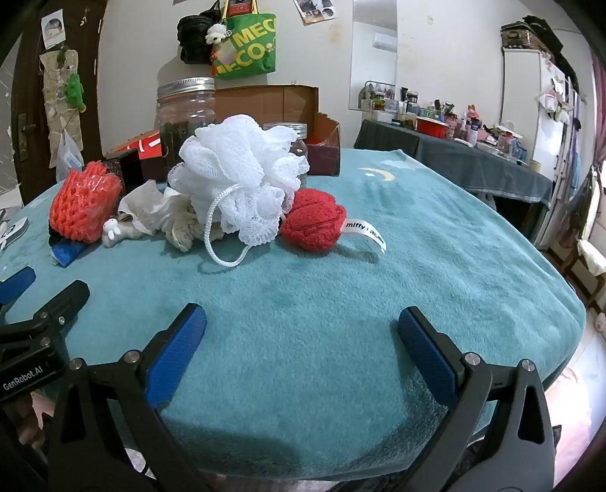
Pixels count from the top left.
**Question:** The blue cloth seen at (x=302, y=381) is the target. Does the cardboard box seen at (x=266, y=103) need to go farther from the camera or closer to it to reach it? Select one.
(1) farther
(2) closer
**Answer:** 2

**Question:** Is the measured width of the red yarn ball seen at (x=312, y=226) below 1.6 cm?
(1) Yes
(2) No
**Answer:** 2

**Question:** The red yarn ball seen at (x=312, y=226) is fixed. To meet it, should the cardboard box seen at (x=266, y=103) go farther from the camera or closer to the camera? Select one of those two.
(1) farther
(2) closer
**Answer:** 2

**Question:** Which is it in the photo: is the blue cloth seen at (x=302, y=381) up or down from the cardboard box seen at (x=266, y=103)?
(1) down
(2) up
**Answer:** 1

**Question:** Which way in the image, up or down, should the robot move the red yarn ball seen at (x=312, y=226) to put it at the blue cloth seen at (x=302, y=381)?
(1) down
(2) up
**Answer:** 1

